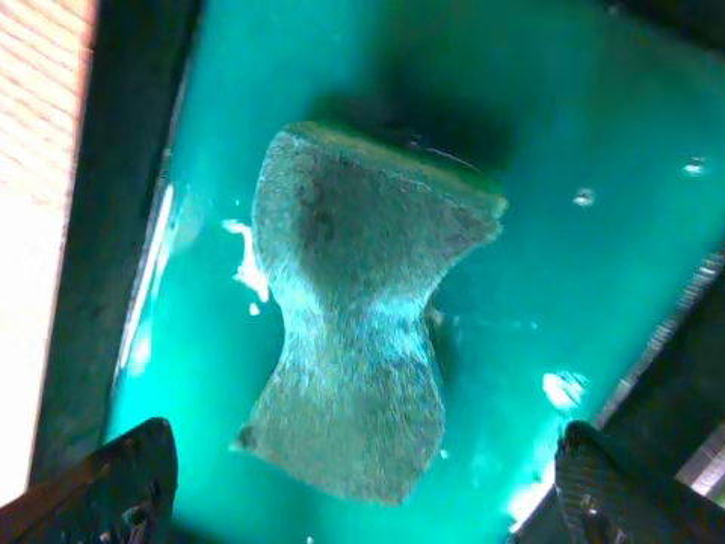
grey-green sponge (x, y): (363, 333)
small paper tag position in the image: Small paper tag not visible.
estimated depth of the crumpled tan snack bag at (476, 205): No crumpled tan snack bag in this image.
